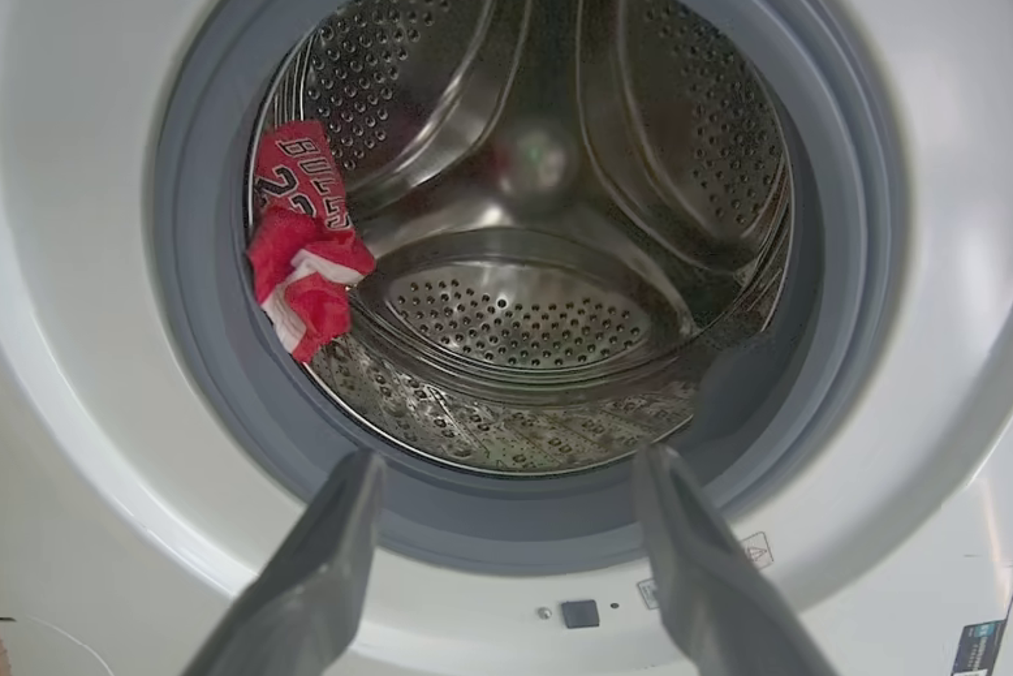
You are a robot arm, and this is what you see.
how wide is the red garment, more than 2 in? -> Yep.
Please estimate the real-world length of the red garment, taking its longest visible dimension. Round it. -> 5 in.
